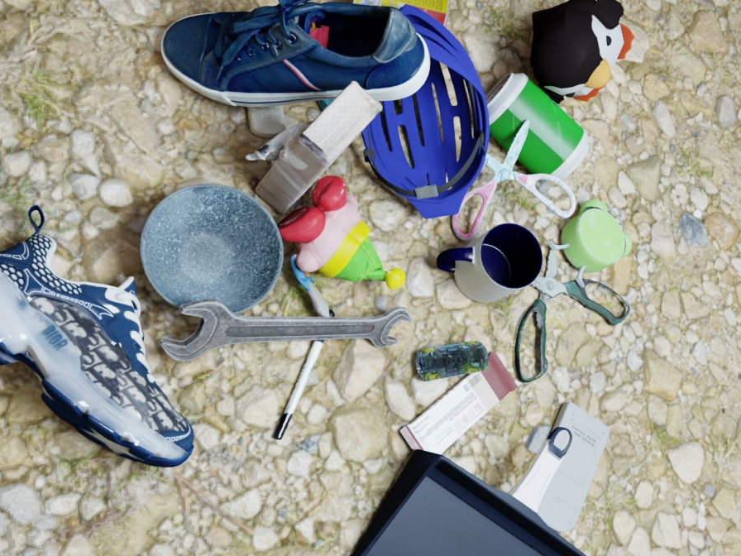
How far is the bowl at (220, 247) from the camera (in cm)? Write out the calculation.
Endpoints: (139, 247), (283, 247)
Real span ≈ 14.8 cm
Span in pixels = 283 - 139 = 144 px
Focal length ≈ 760 px
Depth = focal length * real span / span in pixels = 760 * 14.8 / 144 = 78.1 cm
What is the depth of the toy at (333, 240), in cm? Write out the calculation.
Endpoints: (323, 176), (398, 289)
Real span ≈ 14.9 cm
Span in pixels = sqrt((398 - 323)^2 + (289 - 176)^2) = 136 px
Depth = focal length * real span / span in pixels = 760 * 14.9 / 136 = 83.3 cm
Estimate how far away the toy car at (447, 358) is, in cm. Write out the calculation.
Endpoints: (415, 366), (488, 353)
Real span ≈ 8.8 cm
Span in pixels = sqrt((488 - 415)^2 + (366 - 353)^2) = 74 px
Depth = focal length * real span / span in pixels = 760 * 8.8 / 74 = 90.4 cm
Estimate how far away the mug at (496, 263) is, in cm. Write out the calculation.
Endpoints: (455, 283), (539, 242)
Real span ≈ 11.2 cm
Span in pixels = sqrt((539 - 455)^2 + (283 - 242)^2) = 93 px
Depth = focal length * real span / span in pixels = 760 * 11.2 / 93 = 91.5 cm
